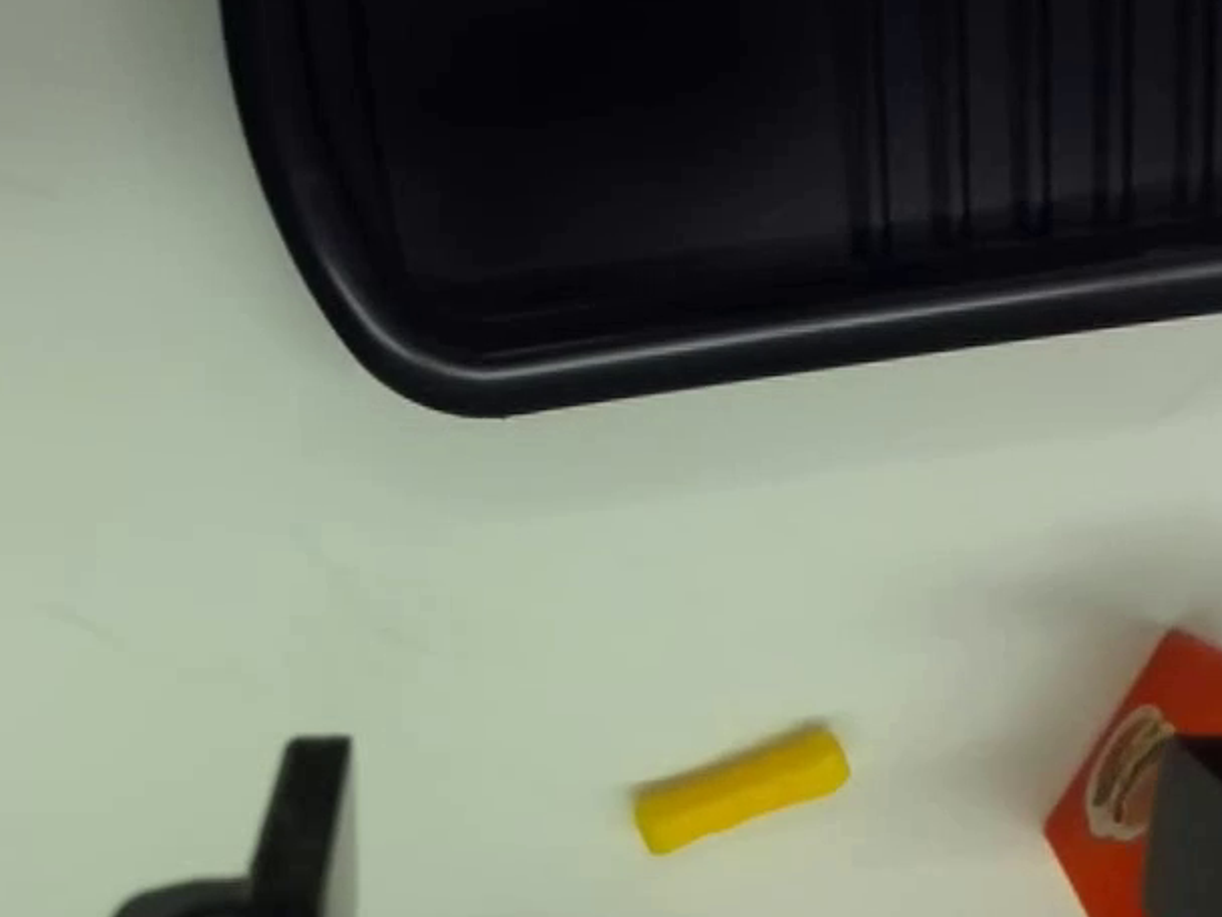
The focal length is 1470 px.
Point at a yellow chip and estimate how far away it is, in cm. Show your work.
Location: (742, 791)
Endpoints: (635, 829), (845, 748)
Size in pixels = √((845 - 635)² + (829 - 748)²) = 225 px
Real size ≈ 5.5 cm
Depth = focal length · real size / size in pixels = 1470 · 5.5 / 225 = 35.9 cm
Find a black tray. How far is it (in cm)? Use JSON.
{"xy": [612, 103], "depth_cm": 31.8}
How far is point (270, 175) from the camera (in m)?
0.297
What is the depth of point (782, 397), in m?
0.341
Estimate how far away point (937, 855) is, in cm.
38.2
